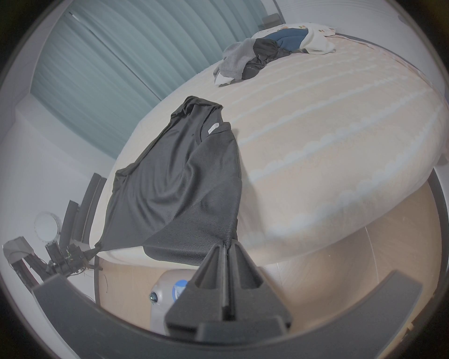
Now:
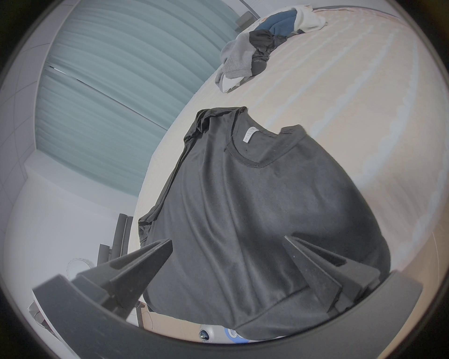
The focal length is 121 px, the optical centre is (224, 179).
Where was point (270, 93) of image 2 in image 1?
[243, 100]
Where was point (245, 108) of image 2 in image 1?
[221, 106]
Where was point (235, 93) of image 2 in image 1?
[223, 89]
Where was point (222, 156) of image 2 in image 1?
[190, 139]
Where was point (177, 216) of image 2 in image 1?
[147, 177]
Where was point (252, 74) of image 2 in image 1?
[242, 78]
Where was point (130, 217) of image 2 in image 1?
[104, 179]
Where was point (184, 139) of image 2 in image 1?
[171, 115]
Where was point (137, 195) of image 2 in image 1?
[115, 157]
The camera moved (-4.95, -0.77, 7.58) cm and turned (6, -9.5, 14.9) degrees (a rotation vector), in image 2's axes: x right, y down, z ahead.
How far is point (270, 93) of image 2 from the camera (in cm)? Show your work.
In image 1: (243, 100)
Lens distortion: too large to triangulate
Depth ≈ 20.3 cm
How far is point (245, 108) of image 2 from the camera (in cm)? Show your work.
In image 1: (221, 106)
Lens distortion: too large to triangulate
Depth ≈ 23.7 cm
